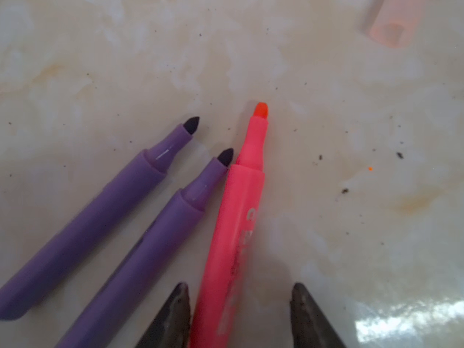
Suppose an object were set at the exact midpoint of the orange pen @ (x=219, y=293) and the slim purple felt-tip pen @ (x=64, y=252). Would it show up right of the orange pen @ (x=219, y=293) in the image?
No.
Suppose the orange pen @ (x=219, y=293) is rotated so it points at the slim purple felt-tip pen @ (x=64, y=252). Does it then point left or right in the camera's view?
Left.
